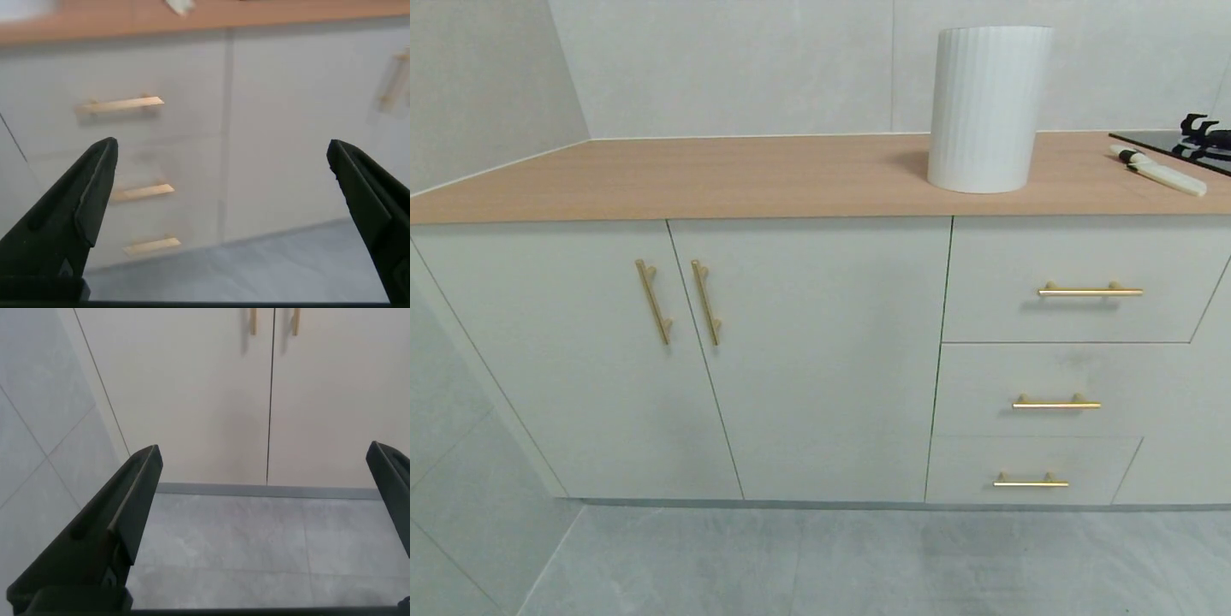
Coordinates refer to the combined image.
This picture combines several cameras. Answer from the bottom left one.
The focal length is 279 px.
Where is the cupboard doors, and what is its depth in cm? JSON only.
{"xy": [186, 393], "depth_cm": 68.4}
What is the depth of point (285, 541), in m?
0.890
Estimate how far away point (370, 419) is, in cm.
71.2
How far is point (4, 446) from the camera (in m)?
0.447
